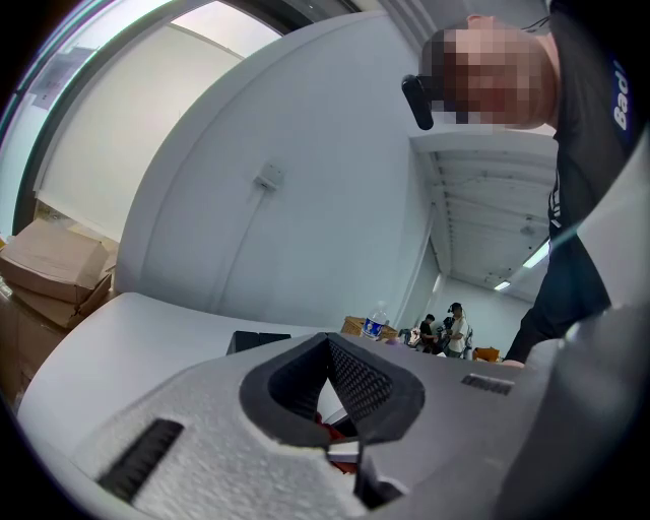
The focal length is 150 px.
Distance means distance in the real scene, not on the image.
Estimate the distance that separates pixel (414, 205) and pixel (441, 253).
254 cm.
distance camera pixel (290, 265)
66 cm.
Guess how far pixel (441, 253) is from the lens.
312 cm.
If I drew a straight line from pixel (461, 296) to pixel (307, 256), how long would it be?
522 cm.
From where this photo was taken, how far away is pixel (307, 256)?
70 cm.
